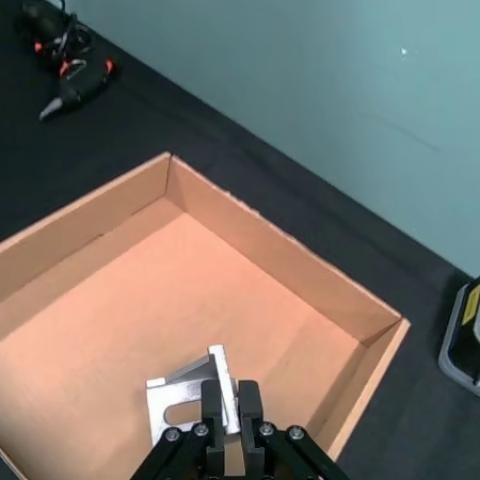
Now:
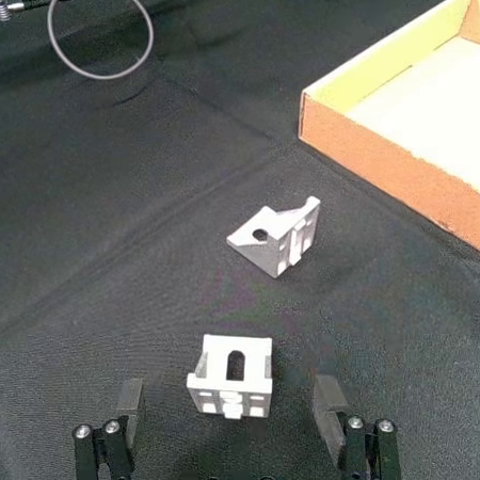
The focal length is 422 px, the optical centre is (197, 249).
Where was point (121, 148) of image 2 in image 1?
out of view
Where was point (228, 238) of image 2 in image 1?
out of view
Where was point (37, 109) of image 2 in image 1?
out of view
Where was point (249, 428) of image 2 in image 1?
out of view
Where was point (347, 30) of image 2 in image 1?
[49, 170]
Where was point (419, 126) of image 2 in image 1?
[81, 332]
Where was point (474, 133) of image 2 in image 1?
[141, 345]
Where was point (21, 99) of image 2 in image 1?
out of view
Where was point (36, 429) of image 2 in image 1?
out of view
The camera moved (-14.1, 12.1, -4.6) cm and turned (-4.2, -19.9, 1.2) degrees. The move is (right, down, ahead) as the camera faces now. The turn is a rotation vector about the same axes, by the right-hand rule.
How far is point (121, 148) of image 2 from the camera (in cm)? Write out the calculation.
In image 1: out of view, so can't triangulate
Estimated depth ≈ 32.6 cm
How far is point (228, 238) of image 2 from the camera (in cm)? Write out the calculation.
In image 1: out of view, so can't triangulate
Estimated depth ≈ 25.7 cm
